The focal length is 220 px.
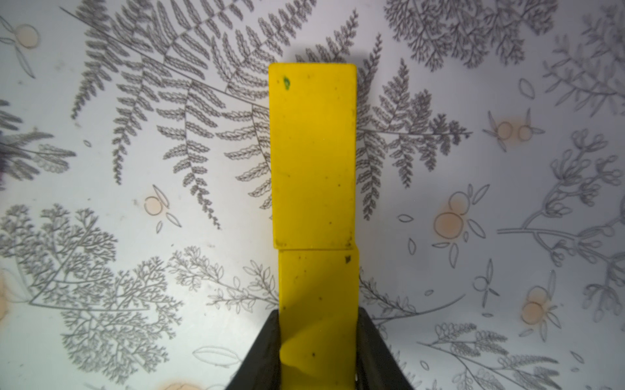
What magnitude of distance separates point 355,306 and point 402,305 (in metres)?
0.033

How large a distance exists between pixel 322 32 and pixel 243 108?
4.2 centimetres

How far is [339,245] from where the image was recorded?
8.0 centimetres

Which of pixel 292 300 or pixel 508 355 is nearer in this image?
pixel 292 300

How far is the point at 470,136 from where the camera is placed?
0.094 m

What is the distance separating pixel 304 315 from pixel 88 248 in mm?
97

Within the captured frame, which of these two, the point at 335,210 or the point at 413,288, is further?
the point at 413,288

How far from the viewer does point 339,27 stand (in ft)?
0.288

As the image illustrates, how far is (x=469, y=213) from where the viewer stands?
9.8 centimetres

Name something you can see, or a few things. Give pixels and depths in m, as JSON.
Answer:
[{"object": "yellow block", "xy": [318, 287], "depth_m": 0.082}]

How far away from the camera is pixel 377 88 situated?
91mm

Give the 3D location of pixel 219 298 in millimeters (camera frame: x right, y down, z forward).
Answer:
(-43, 43, 99)

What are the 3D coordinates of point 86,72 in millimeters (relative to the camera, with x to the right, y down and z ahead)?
(-91, -46, 87)

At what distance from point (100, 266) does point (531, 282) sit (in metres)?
0.195

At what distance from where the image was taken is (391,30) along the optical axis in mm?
89

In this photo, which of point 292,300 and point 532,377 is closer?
point 292,300

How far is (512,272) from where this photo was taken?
0.101 m

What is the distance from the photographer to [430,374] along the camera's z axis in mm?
106
